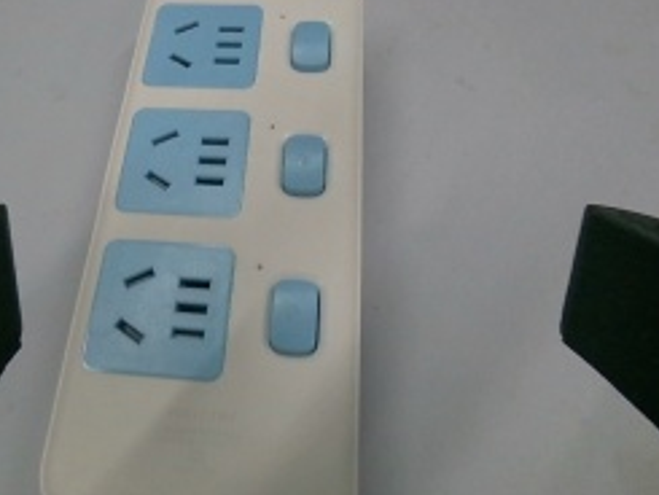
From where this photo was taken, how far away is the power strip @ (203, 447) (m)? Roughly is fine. It's roughly 0.13m from the lens.
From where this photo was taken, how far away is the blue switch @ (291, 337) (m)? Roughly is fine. It's roughly 0.14m from the lens.
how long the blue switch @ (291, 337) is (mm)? It measures roughly 18mm.
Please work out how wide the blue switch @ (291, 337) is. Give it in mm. Somewhere near 12mm.
